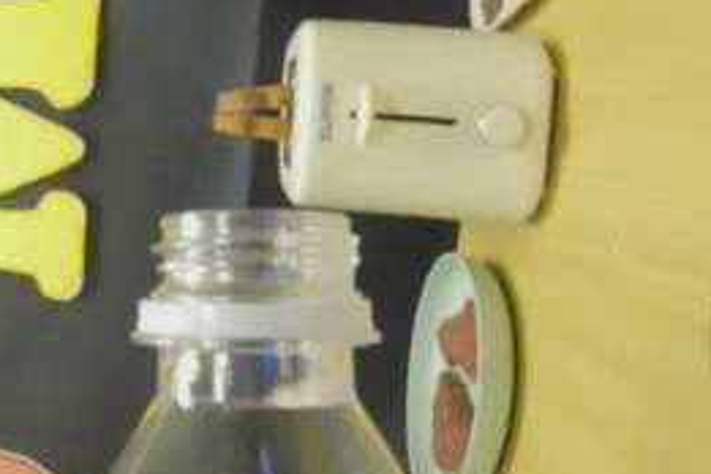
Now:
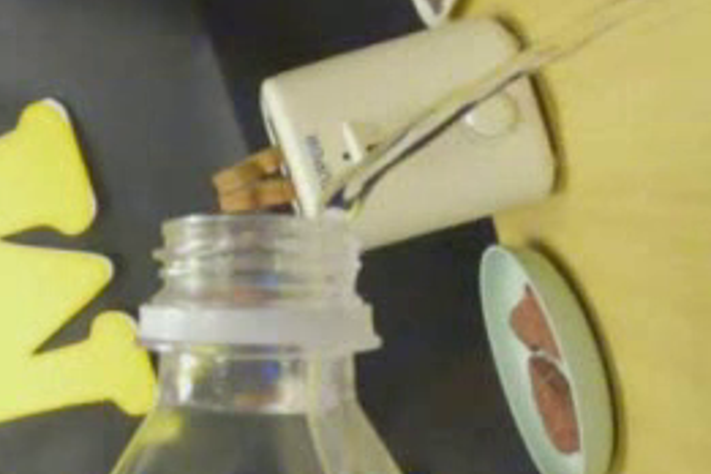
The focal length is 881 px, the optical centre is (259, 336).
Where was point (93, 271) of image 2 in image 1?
[65, 148]
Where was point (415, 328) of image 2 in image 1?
hidden
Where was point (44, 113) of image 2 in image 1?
out of view
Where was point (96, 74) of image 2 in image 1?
out of view
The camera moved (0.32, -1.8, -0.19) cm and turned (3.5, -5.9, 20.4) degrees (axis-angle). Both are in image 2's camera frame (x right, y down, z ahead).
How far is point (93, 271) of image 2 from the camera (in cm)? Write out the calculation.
Same point in image 1: (65, 148)
Lens distortion: too large to triangulate
Depth by eye ~ 88.5 cm
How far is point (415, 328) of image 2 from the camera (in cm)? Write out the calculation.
Same point in image 1: hidden, so can't triangulate
Depth by eye ~ 84.8 cm
